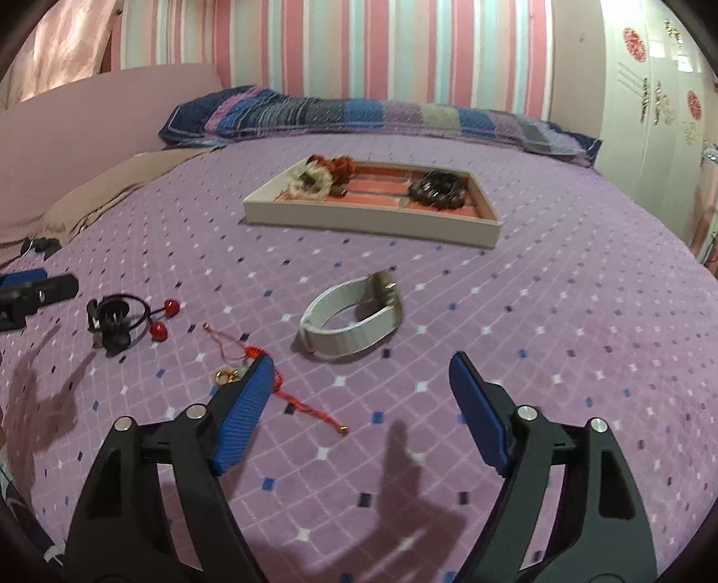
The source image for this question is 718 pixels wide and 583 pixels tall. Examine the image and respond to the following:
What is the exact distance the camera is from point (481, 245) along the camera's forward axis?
303 mm

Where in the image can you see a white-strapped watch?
(352, 316)

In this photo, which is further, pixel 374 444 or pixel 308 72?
pixel 308 72

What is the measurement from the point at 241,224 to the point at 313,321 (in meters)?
0.228

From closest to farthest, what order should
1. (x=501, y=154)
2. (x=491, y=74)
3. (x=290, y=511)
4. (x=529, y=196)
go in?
(x=290, y=511)
(x=529, y=196)
(x=501, y=154)
(x=491, y=74)

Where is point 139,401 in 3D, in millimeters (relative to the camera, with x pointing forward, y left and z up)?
(140, 157, -84)

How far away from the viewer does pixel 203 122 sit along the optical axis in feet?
3.414

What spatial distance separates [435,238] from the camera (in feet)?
1.026

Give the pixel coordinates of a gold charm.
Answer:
(234, 375)

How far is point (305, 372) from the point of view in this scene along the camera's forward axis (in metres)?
0.175

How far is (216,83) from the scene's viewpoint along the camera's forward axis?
51.76 inches

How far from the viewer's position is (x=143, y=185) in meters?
0.607

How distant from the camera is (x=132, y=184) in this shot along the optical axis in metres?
0.576

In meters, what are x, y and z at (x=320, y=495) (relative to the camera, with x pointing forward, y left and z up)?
(0.113, 0.020, -0.109)

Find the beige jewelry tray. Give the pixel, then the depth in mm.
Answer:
(373, 220), 315 mm

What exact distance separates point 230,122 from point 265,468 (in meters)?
1.357

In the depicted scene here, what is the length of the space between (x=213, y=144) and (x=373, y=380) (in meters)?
1.189

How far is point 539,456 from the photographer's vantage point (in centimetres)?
5.0

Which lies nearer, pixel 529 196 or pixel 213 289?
pixel 213 289

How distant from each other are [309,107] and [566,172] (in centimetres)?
108.3
